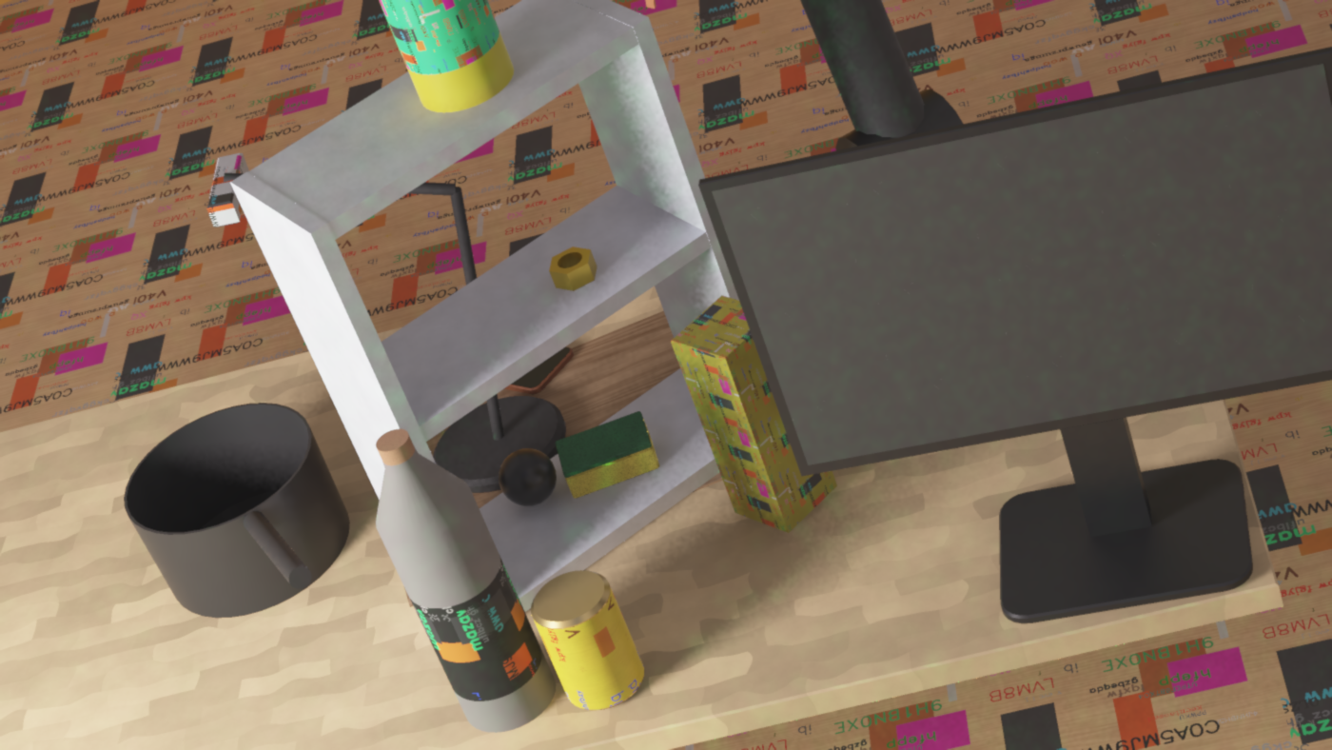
range the nut seen at 573,268 to the box seen at 744,420	0.22 metres.
depth of the nut seen at 573,268	2.62 metres.
point-to-point distance the spot at 754,320–the pot seen at 226,485	0.79 metres.
more distant: the pot seen at 226,485 or the monitor seen at 1054,307	The pot.
the box seen at 744,420 camera depth	2.58 metres.
the monitor seen at 1054,307 → the spot at 437,135 length	0.56 metres.
the spot at 754,320 camera range	2.38 metres.
